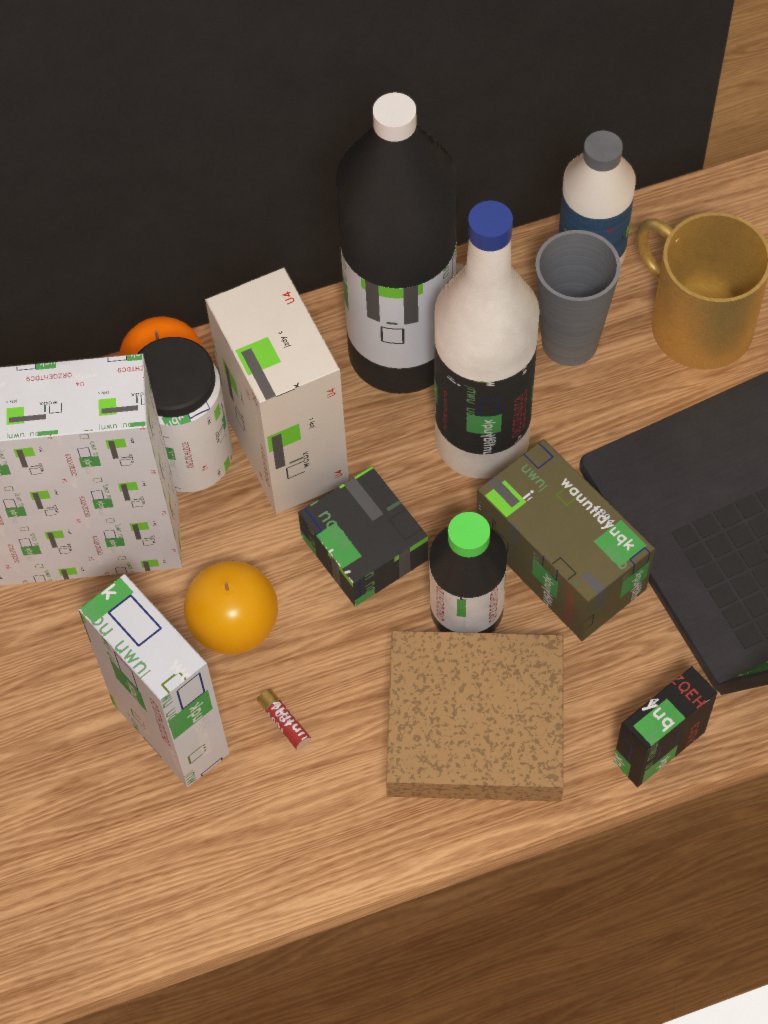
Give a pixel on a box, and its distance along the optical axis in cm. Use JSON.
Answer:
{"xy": [156, 679], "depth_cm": 139.2}

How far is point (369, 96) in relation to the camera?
2.00m

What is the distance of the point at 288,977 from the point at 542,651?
0.92m

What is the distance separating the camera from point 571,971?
2333 mm

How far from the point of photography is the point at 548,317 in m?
1.64

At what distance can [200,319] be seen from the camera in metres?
2.23

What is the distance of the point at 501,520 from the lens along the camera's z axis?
1.56m

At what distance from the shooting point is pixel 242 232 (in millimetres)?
2119

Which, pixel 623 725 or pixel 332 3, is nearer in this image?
pixel 623 725

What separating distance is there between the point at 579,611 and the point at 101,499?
36.3cm

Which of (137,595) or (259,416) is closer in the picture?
(137,595)

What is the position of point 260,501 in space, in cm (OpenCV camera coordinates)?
(-9.8, -0.8, 164.7)

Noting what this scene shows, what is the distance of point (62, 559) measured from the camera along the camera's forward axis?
1588 millimetres

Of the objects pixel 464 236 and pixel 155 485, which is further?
pixel 464 236

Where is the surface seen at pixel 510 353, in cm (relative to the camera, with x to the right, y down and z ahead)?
(9.1, -11.4, 149.1)

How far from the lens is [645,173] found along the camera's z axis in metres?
2.29

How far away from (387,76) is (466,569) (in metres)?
0.67

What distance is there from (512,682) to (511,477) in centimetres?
15.6
